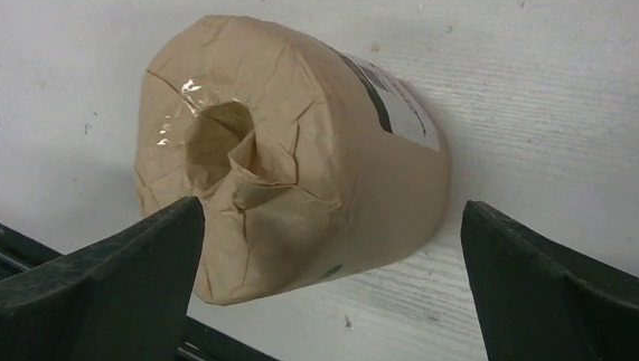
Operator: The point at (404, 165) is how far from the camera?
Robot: 19.1 cm
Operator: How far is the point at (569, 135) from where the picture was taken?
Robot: 21.8 cm
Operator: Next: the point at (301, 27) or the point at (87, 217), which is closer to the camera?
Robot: the point at (301, 27)
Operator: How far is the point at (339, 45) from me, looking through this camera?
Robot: 28.4 cm
